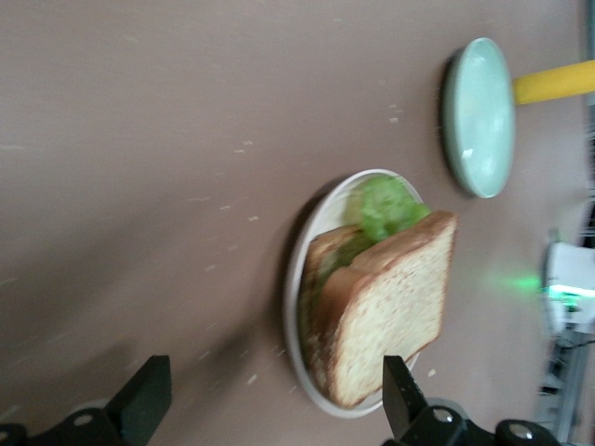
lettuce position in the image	386,207
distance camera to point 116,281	18.3 cm
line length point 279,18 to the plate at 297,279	18.5 cm
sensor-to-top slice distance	24.7 cm
